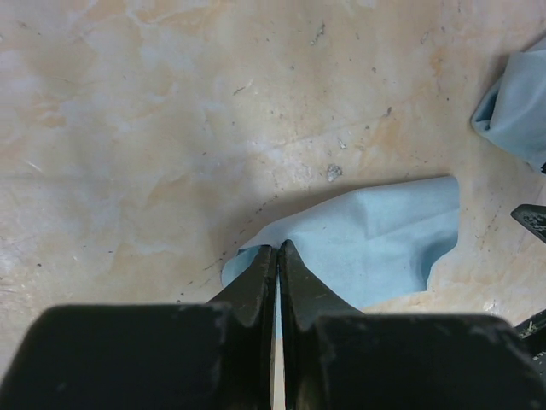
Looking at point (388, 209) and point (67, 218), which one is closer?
point (67, 218)

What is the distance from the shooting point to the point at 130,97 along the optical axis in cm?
12.9

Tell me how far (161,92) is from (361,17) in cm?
9.9

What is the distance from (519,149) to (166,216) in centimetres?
20.4

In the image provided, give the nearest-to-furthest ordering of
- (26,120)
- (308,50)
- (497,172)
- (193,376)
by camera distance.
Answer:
1. (193,376)
2. (26,120)
3. (308,50)
4. (497,172)

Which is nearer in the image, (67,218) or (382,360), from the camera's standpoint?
(382,360)

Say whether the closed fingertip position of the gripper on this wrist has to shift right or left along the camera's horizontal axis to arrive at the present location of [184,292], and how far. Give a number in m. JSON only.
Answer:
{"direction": "left", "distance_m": 0.044}

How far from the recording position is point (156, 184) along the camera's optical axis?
0.140 meters

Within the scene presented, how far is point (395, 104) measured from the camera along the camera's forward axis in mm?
174

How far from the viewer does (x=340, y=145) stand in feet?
0.550

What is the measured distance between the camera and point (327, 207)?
0.165 metres

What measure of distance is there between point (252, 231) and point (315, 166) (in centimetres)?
4.4

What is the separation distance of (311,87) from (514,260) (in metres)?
0.204

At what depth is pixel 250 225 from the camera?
16.0 cm

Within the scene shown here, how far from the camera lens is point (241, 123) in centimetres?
14.7

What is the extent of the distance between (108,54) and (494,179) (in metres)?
0.227

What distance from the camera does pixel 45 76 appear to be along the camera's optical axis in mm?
118

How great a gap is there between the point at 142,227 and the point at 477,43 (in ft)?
0.662

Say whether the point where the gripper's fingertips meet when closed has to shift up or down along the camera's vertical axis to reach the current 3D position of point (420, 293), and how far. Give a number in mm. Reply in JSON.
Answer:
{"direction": "down", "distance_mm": 37}

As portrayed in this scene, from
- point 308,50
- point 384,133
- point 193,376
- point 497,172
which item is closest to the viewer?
point 193,376

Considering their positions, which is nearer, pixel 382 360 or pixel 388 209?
pixel 382 360

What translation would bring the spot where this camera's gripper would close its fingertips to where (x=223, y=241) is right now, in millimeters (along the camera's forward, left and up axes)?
(7, 26, 2)

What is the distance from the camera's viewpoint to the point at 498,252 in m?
0.233

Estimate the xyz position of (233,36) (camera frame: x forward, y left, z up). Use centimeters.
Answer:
(13.8, 1.8, 7.0)

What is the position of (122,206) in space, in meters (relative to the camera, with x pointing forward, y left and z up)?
(0.137, 0.064, 0.000)

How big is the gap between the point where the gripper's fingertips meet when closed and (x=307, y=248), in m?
0.027

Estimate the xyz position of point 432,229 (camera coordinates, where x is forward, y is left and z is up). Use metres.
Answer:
(0.205, -0.095, -0.015)
